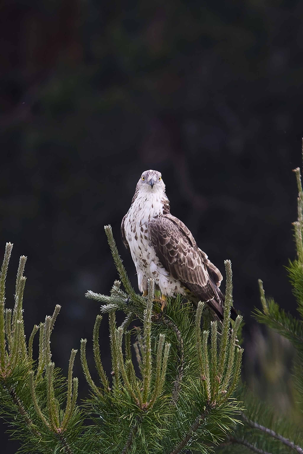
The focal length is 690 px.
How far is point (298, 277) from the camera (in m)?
1.522
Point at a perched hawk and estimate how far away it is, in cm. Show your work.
Location: (167, 248)
Edge pixels: (134, 192), (220, 318)
Size in pixels = √((220 − 134)² + (318 − 192)²) = 153 px
Real size ≈ 41.0 cm
Distance = focal length × real size ÷ size in pixels = 690 × 41.0 ÷ 153 = 184.9 cm
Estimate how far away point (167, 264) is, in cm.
182.5
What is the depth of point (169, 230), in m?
1.828
